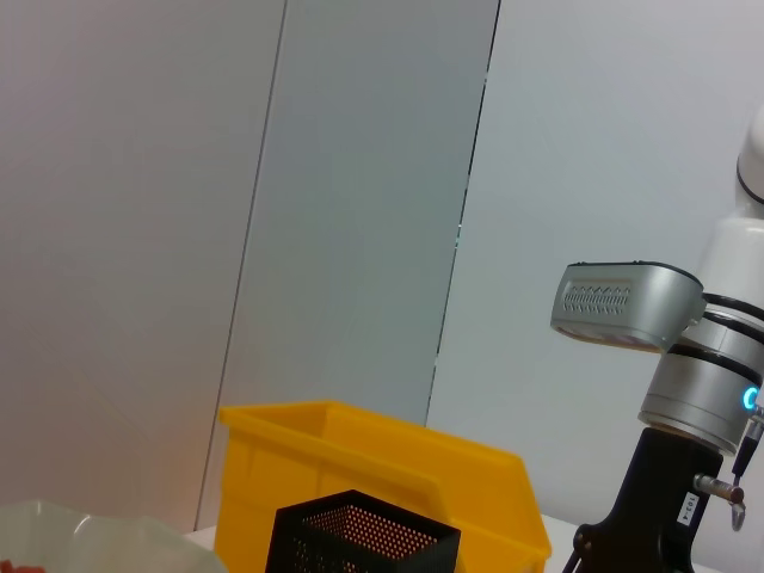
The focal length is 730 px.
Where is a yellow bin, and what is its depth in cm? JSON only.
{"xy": [293, 454], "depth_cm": 49.0}
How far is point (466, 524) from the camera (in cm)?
56.2
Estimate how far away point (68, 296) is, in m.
0.473
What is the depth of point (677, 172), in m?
0.868
